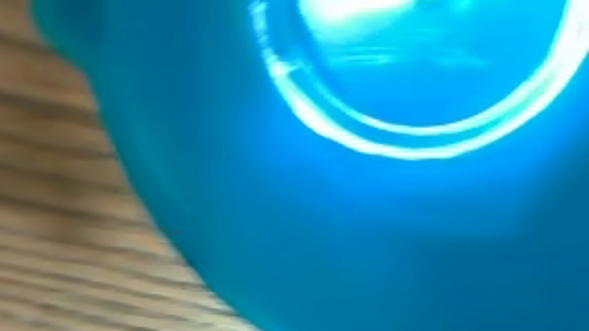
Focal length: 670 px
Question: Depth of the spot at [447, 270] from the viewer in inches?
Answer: ~4.1in

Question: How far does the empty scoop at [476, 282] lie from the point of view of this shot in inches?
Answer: ~4.0in

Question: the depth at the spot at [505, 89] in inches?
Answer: ~4.3in

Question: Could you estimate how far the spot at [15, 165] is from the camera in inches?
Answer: ~4.4in

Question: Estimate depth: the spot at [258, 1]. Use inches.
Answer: ~4.0in

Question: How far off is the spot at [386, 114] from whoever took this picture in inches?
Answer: ~4.3in

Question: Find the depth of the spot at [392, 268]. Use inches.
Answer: ~4.1in

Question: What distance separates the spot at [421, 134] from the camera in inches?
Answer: ~4.3in

